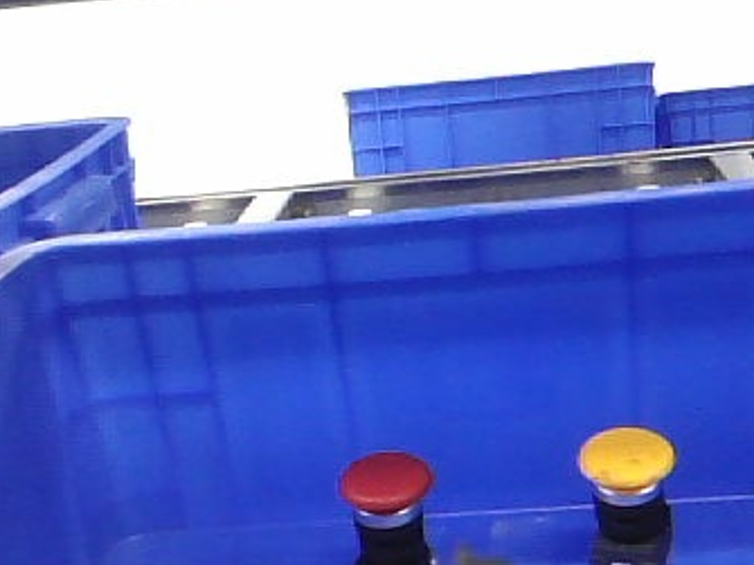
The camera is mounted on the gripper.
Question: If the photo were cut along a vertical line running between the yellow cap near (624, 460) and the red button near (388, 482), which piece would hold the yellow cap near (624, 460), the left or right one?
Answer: Right.

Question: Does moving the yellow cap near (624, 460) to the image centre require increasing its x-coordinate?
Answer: No.

